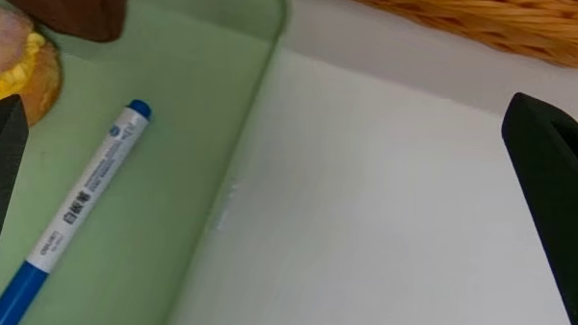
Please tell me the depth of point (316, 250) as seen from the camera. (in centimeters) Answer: 34.5
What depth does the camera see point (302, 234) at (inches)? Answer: 13.6
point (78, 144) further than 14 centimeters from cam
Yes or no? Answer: Yes
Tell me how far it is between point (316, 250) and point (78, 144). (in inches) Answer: 5.8
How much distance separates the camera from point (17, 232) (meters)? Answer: 0.337
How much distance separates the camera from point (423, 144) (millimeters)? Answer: 364
